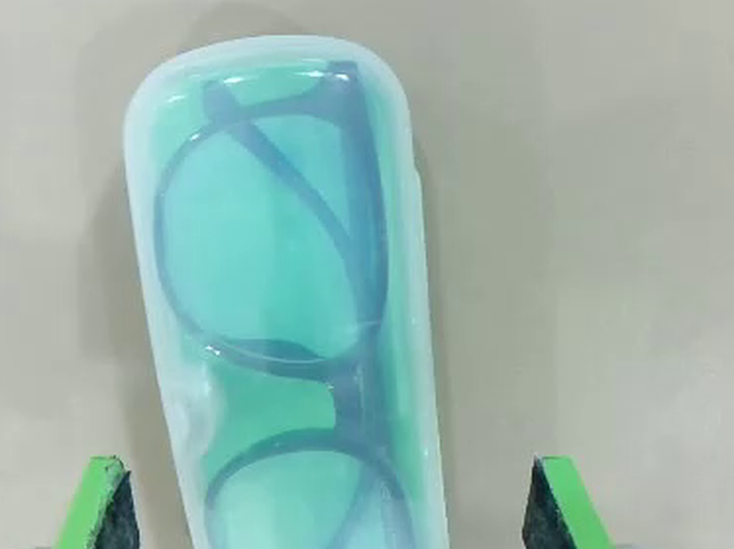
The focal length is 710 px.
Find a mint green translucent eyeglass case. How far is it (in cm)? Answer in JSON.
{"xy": [275, 200], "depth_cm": 14.6}
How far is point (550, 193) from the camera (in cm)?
17.8
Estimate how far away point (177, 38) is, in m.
0.159
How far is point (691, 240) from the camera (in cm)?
18.6
